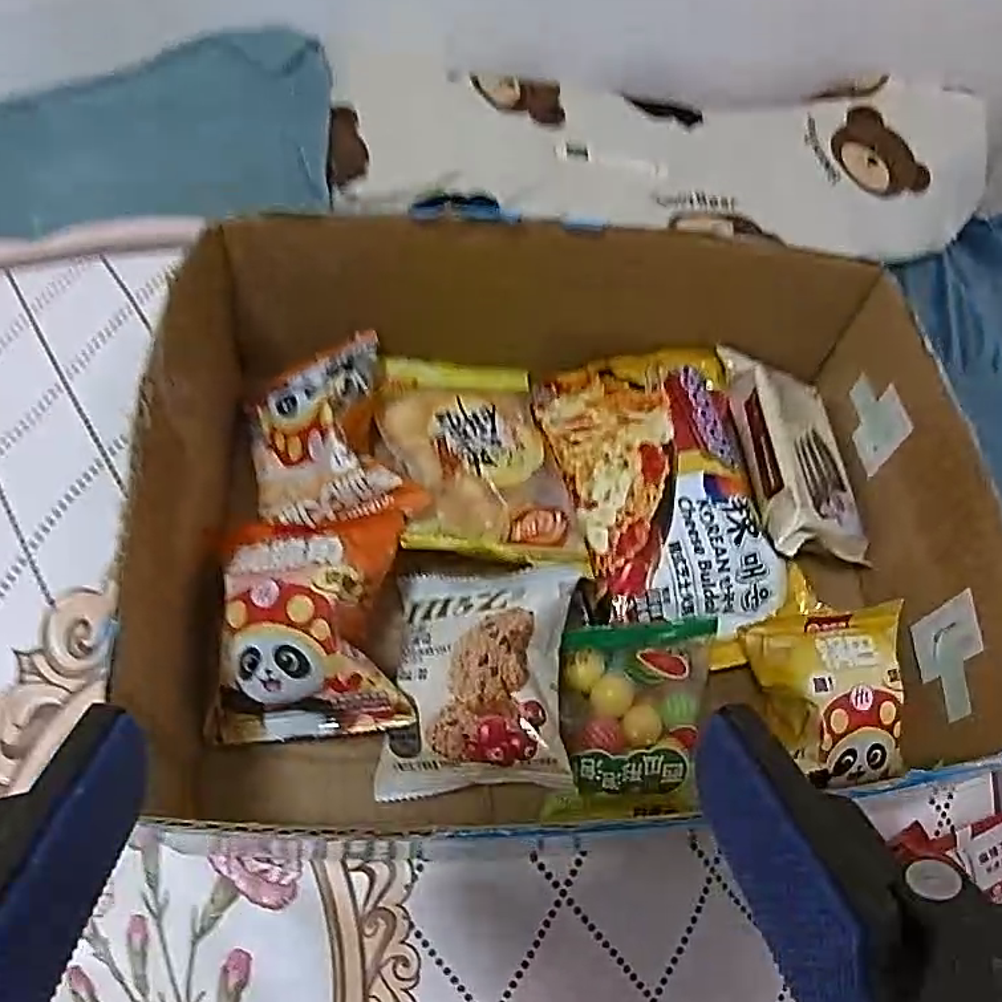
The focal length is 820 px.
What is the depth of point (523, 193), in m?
0.978
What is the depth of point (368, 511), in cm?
33.3
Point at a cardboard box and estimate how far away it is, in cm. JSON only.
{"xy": [267, 291], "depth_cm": 35.3}
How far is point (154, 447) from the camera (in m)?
0.271
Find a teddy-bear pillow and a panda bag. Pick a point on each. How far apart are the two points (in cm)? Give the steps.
Teddy-bear pillow: pixel (864, 171), depth ≈ 92.9 cm
Panda bag: pixel (296, 674), depth ≈ 28.3 cm
Gap across the image ≈ 81.4 cm
Depth gap = 92.9 - 28.3 = 64.6 cm
Distance = sqrt(gap across the image^2 + depth gap^2) = sqrt(81.4^2 + 64.6^2) = 103.9 cm
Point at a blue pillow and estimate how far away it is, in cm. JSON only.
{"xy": [223, 122], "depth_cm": 97.4}
